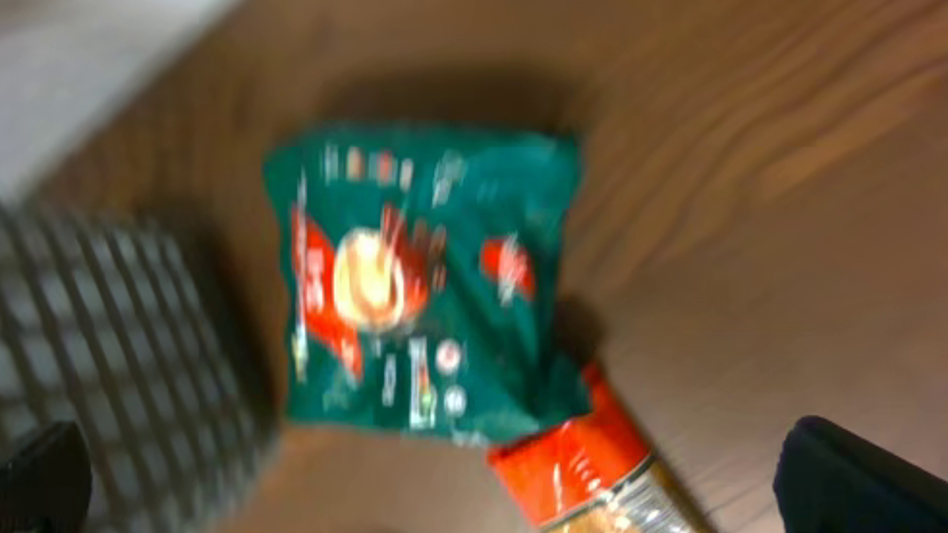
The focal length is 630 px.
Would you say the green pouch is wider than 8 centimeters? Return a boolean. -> true
